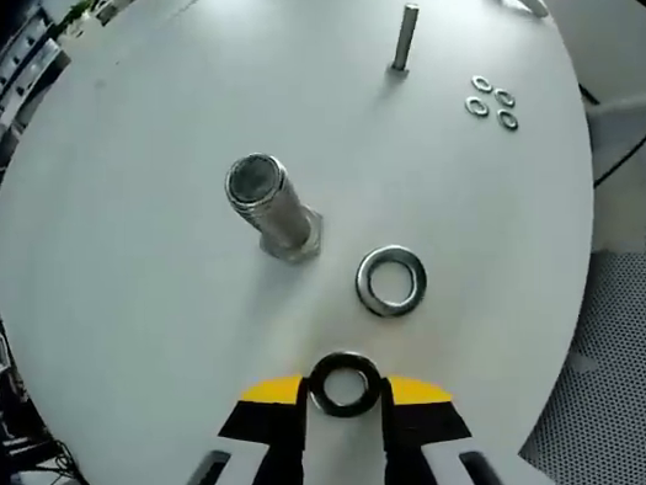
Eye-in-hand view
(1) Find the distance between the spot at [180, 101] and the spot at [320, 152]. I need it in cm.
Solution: 13.7 centimeters
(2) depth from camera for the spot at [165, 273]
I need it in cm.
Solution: 13.7 centimeters
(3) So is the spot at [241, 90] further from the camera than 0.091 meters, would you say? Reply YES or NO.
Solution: YES
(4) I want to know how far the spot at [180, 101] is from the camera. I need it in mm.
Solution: 170 millimeters
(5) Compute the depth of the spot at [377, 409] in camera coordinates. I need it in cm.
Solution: 11.2 centimeters
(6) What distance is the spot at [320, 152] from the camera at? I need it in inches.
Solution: 5.7 inches
